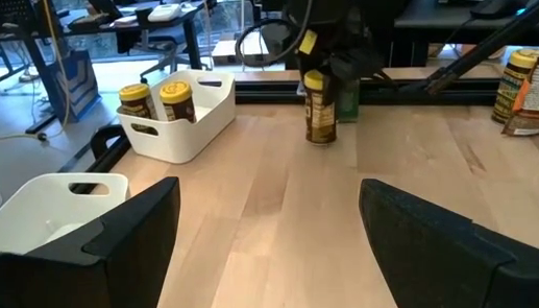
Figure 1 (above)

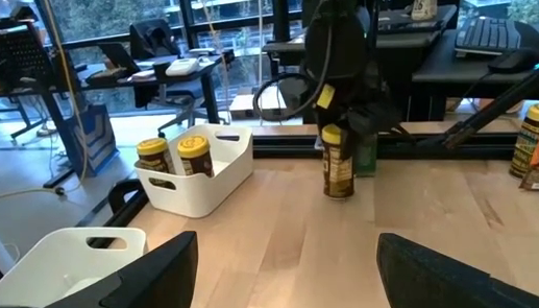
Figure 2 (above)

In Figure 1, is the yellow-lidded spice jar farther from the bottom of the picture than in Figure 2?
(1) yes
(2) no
1

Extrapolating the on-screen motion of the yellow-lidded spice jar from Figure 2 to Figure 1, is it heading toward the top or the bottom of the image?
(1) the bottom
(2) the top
2

